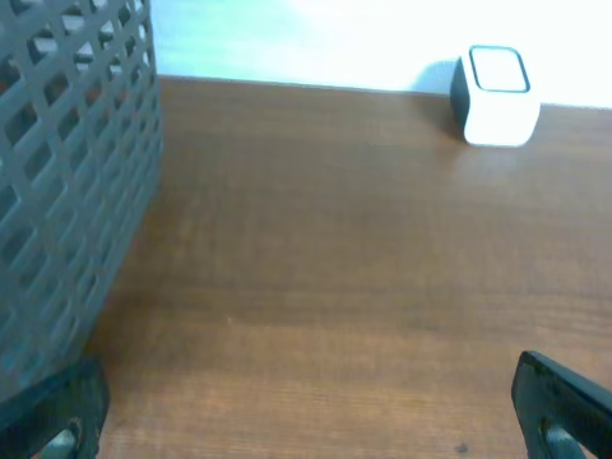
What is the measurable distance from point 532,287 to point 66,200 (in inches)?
15.16

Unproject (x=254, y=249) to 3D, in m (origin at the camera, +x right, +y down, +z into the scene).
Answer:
(-0.049, 0.019, 0.400)

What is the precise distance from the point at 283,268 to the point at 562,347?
24.8cm

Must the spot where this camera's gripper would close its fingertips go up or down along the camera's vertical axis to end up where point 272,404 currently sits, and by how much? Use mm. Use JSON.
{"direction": "down", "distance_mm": 92}

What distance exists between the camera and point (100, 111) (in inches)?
10.81

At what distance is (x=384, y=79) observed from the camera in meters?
0.64

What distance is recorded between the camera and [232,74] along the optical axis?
0.64 metres

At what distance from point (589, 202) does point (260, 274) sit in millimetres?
393

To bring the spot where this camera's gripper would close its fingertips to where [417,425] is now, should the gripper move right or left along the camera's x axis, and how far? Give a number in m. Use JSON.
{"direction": "right", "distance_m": 0.078}

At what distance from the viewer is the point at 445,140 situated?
21.55 inches

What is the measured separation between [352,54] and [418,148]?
0.19 m

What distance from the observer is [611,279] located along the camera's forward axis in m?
0.39

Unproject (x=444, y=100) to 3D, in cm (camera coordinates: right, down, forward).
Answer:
(21.1, -19.8, 62.6)

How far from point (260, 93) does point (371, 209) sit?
0.28 metres

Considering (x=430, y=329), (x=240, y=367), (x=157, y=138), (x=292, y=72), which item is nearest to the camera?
(x=240, y=367)

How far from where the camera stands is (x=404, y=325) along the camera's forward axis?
34.8cm

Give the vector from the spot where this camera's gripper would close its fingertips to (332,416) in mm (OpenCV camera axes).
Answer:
(18, 99, 198)

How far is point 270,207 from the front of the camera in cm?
44.2

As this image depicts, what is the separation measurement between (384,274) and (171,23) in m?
0.48

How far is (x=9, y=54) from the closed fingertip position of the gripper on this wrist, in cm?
19.1

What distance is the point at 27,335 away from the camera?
227 millimetres

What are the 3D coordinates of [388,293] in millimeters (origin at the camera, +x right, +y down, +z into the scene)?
(74, 58, 369)

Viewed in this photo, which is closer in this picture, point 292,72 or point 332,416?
point 332,416

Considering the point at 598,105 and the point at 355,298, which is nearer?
the point at 355,298

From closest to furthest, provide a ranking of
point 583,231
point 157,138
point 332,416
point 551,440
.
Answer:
point 551,440 < point 332,416 < point 157,138 < point 583,231

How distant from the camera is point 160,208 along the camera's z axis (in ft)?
1.42

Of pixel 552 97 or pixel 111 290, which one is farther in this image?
pixel 552 97
